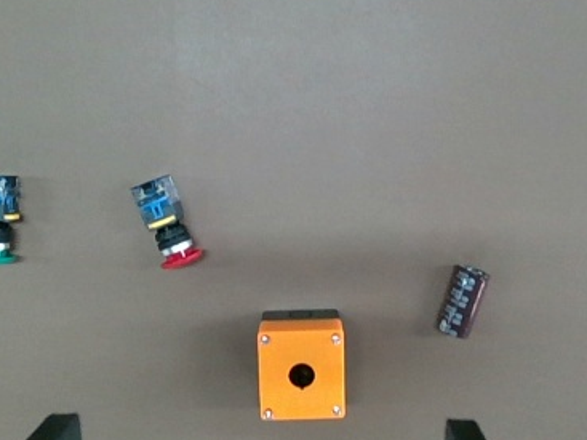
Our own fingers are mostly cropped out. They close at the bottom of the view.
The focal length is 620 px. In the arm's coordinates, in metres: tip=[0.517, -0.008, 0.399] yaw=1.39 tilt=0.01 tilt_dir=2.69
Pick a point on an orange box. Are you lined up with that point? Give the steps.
Orange box: pixel (299, 343)
Going straight down, the gripper lands at: (291, 229)
Gap right in the picture: about 0.006 m
Gap up in the picture: about -0.087 m
Picture right, in the arm's axes = (cos(yaw), sin(yaw)) = (cos(1.39), sin(1.39)) = (0.180, 0.984)
Picture up, in the arm's axes = (-sin(yaw), cos(yaw)) = (-0.984, 0.180)
Move = gap right * picture right + gap up * picture up = 0.006 * (0.180, 0.984) + (-0.087) * (-0.984, 0.180) = (0.087, -0.010) m
Target = tip + move = (0.517, -0.008) + (0.087, -0.010) = (0.604, -0.018) m
Distance to move = sqrt(0.087^2 + (-0.010)^2) = 0.088 m
Lined up (within 0.02 m)? 0.088 >= 0.02, so no
